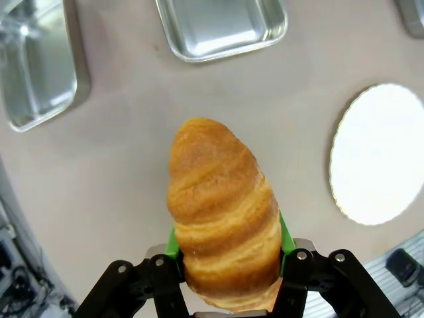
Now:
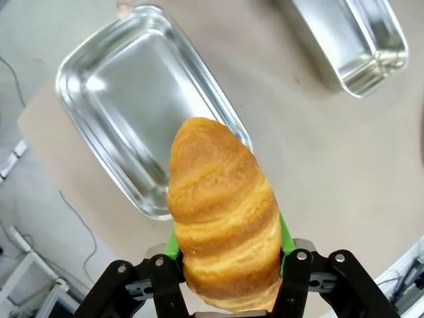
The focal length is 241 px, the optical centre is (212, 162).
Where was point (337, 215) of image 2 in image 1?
hidden
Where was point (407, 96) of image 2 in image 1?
[312, 91]
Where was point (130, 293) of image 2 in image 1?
on the gripper
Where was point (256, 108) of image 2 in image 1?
[116, 63]
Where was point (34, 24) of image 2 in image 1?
out of view
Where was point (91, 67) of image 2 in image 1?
[25, 17]
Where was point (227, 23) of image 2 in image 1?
out of view
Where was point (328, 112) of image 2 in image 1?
[186, 81]
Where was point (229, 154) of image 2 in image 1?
moved
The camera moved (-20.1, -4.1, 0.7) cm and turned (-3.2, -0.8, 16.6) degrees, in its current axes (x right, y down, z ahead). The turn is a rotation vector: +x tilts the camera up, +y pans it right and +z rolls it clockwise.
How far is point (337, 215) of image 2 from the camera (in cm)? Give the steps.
Same point in image 1: hidden, so can't triangulate
Depth by eye ≈ 31.4 cm
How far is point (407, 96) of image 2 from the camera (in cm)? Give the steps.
Same point in image 1: (312, 91)
Lens distortion: too large to triangulate
Depth by eye ≈ 27.2 cm
